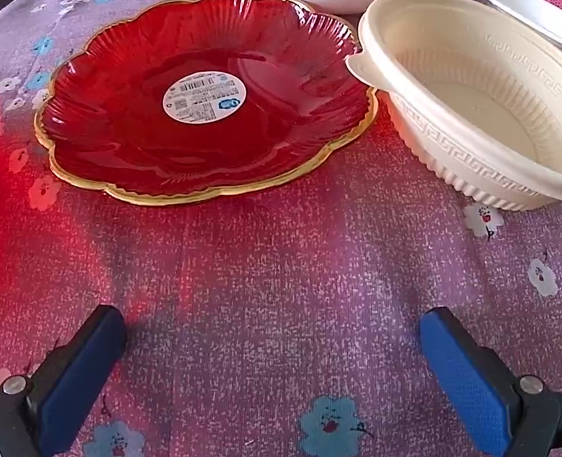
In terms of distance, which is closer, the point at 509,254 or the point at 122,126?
the point at 509,254

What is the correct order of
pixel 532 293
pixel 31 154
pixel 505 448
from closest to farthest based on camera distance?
pixel 505 448
pixel 532 293
pixel 31 154

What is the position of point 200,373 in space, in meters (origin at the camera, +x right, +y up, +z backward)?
(-0.026, -0.047, -0.104)

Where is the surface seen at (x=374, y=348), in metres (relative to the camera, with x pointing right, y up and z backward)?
(0.031, -0.040, -0.109)

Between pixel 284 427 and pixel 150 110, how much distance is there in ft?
0.507

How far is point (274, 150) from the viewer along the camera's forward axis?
0.479ft

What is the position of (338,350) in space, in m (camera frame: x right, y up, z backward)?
(0.019, -0.040, -0.109)

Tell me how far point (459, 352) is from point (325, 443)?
0.161 ft

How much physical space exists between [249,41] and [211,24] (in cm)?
2.7

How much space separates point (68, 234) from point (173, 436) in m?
0.090

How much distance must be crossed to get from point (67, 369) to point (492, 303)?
0.143 metres

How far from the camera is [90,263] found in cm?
12.2

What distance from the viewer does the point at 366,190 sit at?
141mm

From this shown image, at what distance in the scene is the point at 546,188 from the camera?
87 millimetres

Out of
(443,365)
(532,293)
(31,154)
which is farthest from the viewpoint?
(31,154)

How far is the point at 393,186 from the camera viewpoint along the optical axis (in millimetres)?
142

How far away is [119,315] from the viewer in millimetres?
105

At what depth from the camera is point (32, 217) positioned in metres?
0.130

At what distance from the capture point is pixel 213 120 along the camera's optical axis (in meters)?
0.160

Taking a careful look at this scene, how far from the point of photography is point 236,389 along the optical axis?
0.102m

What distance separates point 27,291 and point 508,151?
181 millimetres

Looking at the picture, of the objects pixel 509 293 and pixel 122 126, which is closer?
pixel 509 293

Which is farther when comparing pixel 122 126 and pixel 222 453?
pixel 122 126
